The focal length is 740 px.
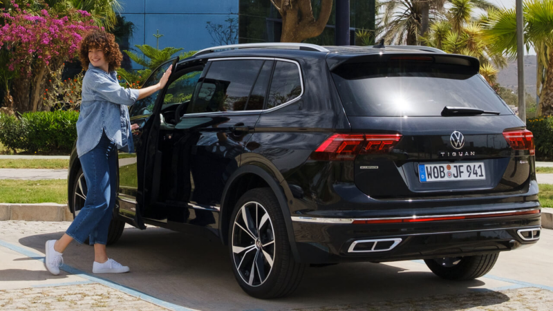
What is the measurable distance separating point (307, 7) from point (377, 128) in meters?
8.78

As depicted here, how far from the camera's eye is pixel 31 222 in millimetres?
8820

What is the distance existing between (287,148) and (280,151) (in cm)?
7

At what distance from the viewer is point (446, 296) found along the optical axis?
17.4 ft

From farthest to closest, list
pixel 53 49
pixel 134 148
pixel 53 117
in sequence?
1. pixel 53 49
2. pixel 53 117
3. pixel 134 148

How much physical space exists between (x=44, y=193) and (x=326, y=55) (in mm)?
6625

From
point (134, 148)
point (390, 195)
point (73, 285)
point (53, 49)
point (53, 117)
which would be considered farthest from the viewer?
point (53, 49)

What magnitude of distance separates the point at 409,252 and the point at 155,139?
2483 mm

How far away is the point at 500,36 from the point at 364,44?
12820mm

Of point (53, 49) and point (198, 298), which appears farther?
point (53, 49)

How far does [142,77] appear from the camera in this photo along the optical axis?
2519cm

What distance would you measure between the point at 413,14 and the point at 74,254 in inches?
1712

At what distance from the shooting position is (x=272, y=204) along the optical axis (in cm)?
478

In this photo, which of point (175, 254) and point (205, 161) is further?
point (175, 254)

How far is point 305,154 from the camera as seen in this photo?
15.0ft

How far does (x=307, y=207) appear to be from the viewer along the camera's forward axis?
4508mm

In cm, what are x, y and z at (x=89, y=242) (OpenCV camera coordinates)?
(-167, 77, 658)

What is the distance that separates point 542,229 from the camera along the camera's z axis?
8867 mm

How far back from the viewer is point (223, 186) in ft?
17.3

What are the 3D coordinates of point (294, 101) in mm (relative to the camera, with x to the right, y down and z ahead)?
(117, -355, 4891)

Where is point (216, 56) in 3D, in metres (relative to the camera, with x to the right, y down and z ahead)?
(-0.48, -0.79, 5.87)

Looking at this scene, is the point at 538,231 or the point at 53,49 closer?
the point at 538,231

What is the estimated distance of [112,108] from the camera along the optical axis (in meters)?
5.78
